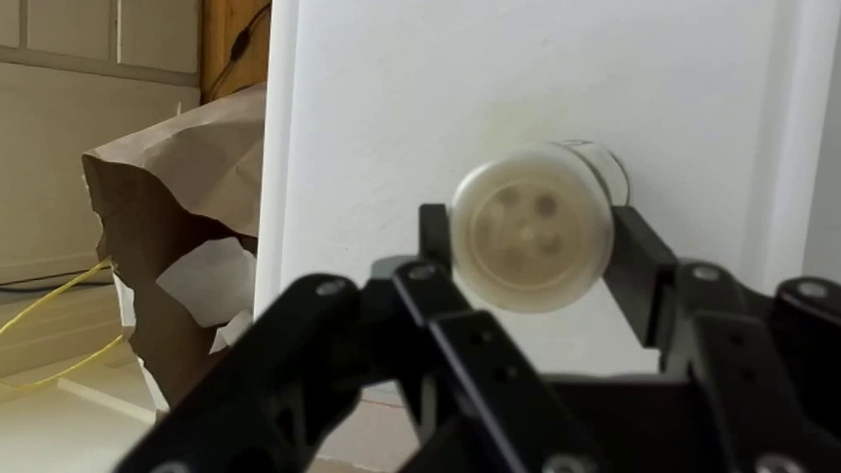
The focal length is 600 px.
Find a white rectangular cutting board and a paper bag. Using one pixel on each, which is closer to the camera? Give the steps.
White rectangular cutting board: pixel (506, 15), depth ≈ 29.3 cm
Paper bag: pixel (176, 175), depth ≈ 52.8 cm
Comparison: 29.3 < 52.8
Closer: white rectangular cutting board
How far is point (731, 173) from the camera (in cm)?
24.8
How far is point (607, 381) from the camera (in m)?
0.097
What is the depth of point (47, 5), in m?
1.397
